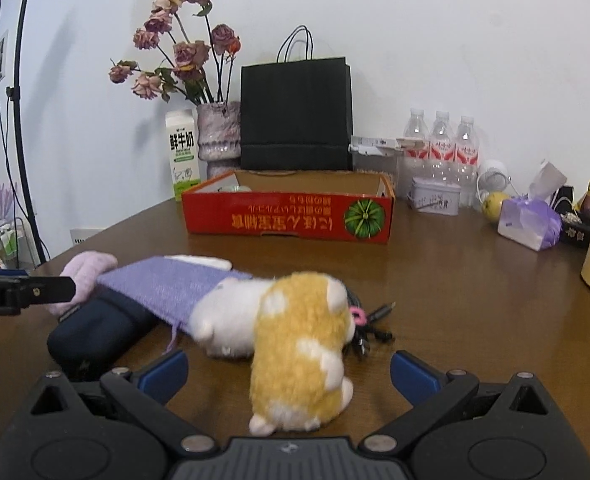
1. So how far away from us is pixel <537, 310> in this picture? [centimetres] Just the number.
27
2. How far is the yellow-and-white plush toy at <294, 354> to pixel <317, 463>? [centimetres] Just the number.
11
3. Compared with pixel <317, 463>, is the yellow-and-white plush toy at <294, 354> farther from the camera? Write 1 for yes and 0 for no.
1
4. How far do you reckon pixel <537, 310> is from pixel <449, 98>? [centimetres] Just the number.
57
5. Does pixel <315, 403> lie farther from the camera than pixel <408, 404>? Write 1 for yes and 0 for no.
0
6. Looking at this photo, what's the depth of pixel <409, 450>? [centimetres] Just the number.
5
